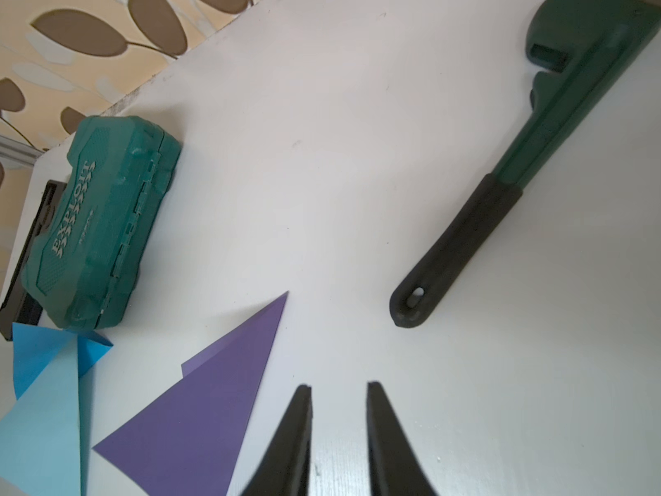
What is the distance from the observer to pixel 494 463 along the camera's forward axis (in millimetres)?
153

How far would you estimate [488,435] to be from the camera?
15.6cm

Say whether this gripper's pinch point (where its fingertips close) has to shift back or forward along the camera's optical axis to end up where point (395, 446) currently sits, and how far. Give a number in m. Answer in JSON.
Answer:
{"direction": "back", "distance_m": 0.027}

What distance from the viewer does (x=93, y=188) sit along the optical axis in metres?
0.338

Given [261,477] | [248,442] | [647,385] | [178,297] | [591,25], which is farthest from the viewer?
[178,297]

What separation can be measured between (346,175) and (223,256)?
0.144m

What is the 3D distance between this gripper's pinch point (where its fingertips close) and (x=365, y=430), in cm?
11.2

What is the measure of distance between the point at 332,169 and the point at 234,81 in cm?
19.3

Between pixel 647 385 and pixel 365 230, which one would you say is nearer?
pixel 647 385

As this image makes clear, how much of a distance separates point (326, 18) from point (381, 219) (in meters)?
0.215

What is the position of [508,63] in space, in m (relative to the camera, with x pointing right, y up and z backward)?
(0.121, 0.117, -0.188)

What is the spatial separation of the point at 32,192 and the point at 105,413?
563mm

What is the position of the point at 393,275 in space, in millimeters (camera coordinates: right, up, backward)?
(44, -18, -196)

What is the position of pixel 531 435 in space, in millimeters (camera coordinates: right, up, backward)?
(107, -93, -148)

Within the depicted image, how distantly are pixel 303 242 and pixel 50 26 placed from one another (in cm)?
49.5

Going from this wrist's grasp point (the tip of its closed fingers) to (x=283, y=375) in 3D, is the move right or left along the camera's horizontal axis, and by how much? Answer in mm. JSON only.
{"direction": "left", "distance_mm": 38}

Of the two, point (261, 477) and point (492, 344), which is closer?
point (261, 477)

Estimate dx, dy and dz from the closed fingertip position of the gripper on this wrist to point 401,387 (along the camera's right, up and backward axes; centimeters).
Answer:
(4.5, -3.4, -8.5)

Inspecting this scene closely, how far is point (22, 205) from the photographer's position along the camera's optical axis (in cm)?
61.8

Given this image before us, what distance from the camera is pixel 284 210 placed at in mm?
253

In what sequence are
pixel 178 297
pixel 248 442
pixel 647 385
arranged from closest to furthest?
pixel 647 385
pixel 248 442
pixel 178 297

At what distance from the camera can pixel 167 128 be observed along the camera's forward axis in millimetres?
380

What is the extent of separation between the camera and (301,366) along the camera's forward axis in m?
0.215

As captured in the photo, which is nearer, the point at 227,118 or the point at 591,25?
the point at 591,25

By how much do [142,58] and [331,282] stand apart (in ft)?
1.555

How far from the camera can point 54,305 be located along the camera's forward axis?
0.320 metres

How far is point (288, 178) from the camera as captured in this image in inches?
10.17
